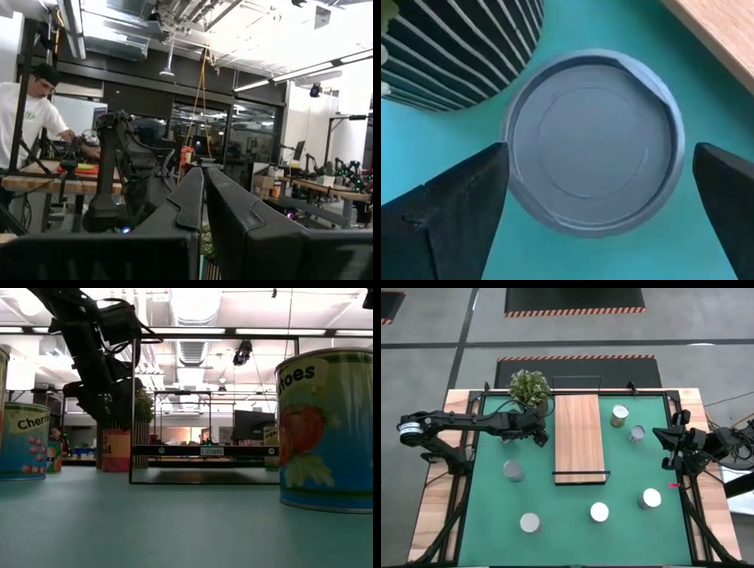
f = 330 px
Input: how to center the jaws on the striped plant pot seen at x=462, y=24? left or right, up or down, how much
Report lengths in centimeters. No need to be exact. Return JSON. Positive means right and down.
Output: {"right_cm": -5, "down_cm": -4}
